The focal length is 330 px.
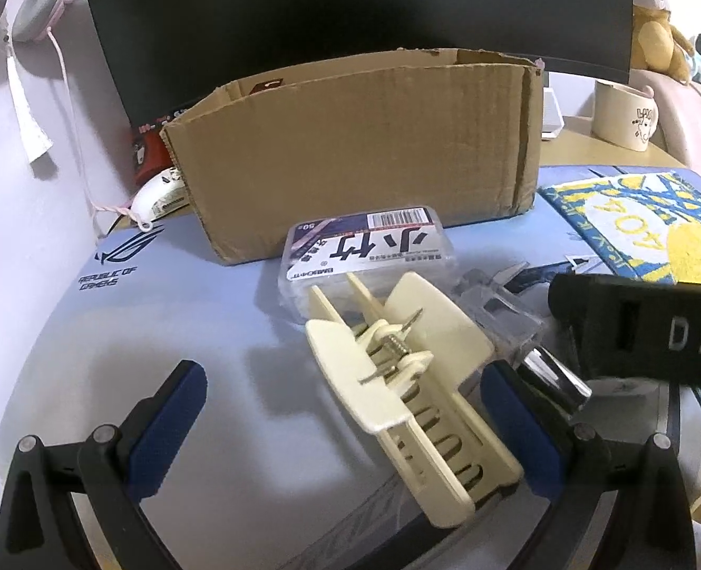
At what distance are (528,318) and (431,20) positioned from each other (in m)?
0.273

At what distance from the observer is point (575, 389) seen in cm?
9.2

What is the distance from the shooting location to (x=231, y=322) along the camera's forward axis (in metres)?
0.174

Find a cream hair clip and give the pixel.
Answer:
(401, 398)

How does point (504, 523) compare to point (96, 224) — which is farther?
point (96, 224)

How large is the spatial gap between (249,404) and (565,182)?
0.966 ft

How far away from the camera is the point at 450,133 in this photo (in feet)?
0.501

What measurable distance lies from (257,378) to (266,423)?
0.082ft

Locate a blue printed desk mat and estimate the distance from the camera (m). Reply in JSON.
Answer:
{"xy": [148, 324], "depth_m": 0.183}

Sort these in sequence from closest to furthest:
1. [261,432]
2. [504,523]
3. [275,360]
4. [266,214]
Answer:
[504,523] → [261,432] → [275,360] → [266,214]

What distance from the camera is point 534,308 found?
0.486ft

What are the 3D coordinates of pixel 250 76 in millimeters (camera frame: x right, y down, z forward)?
(-91, -190, 243)

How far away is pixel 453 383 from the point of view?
8.5cm

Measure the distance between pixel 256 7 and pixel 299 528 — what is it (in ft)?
1.139

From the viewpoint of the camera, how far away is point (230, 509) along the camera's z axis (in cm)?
9.9

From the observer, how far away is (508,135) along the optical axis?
0.154 meters

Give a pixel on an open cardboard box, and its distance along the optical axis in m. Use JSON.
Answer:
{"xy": [359, 145], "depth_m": 0.156}

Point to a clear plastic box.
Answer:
(367, 251)

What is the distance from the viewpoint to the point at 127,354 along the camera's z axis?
0.542 ft

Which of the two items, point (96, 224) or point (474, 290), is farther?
point (96, 224)

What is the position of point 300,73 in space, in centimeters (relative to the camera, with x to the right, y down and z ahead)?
(-4.4, -18.9, 24.5)
